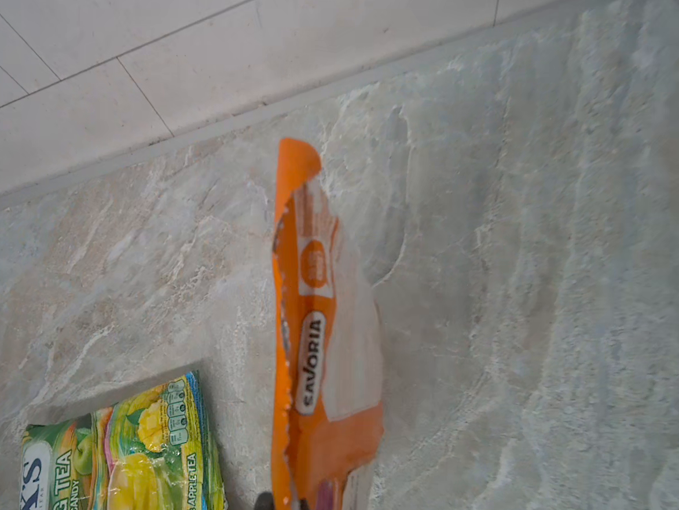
Estimate the camera's range to point column 507, row 292.
approx. 25.6 cm
Determine the additional camera distance of point column 501, row 14 over point column 626, row 462.
approx. 15.0 cm
When you look at this picture and think about how far things are from the camera, which would you say is nearer, point column 461, row 174 or point column 594, row 380?
point column 594, row 380
Straight-line distance, point column 124, row 11 to point column 461, row 174?
approx. 28.1 cm
What is the true 3D distance from point column 507, row 292 to point column 594, row 380?
approx. 6.0 cm
Please report the distance between the lens and point column 213, row 196.
approx. 33.2 cm
In this picture, how far from the camera is point column 124, row 11?
approx. 29.8 cm
